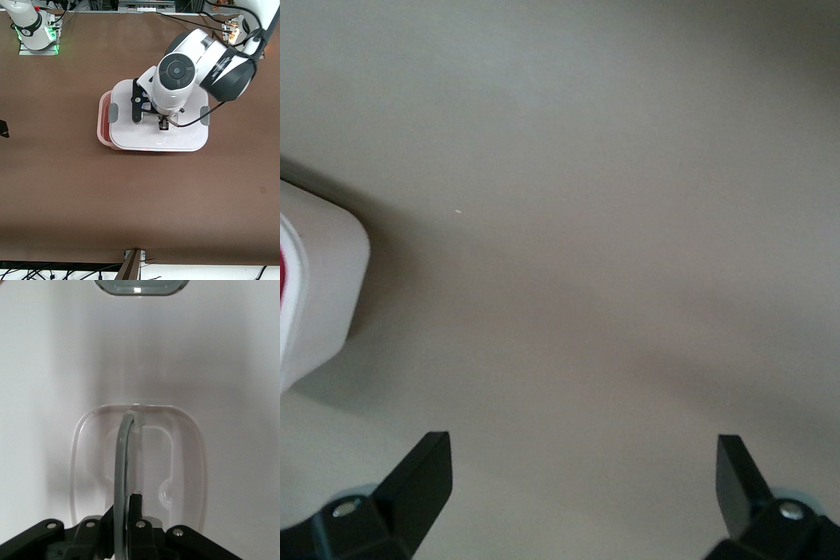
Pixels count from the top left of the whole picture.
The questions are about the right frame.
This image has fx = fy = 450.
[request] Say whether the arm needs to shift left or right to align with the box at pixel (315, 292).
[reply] Left
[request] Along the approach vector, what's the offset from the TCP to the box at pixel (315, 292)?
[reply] Approximately 10.0 in
